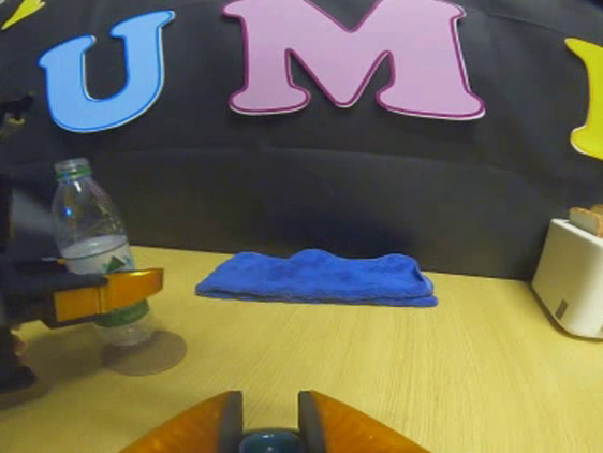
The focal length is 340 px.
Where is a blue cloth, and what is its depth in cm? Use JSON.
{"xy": [318, 277], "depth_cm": 51.5}
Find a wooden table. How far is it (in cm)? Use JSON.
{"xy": [438, 382], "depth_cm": 29.6}
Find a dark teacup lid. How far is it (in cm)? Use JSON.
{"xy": [269, 452], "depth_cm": 10.2}
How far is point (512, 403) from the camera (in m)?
0.246
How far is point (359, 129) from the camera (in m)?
0.456
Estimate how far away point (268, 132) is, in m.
0.495
